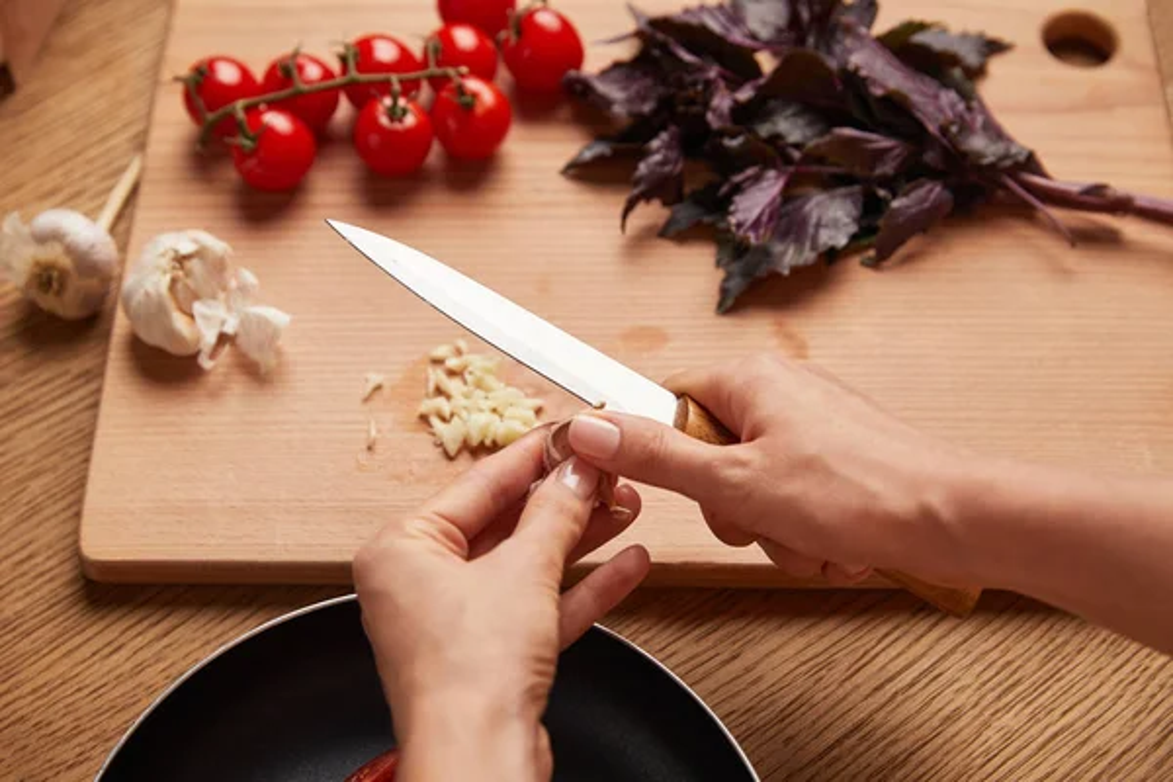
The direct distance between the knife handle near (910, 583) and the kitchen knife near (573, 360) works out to 12.9 cm.
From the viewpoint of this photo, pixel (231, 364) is 71.7 cm away.
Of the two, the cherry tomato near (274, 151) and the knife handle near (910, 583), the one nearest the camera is the knife handle.
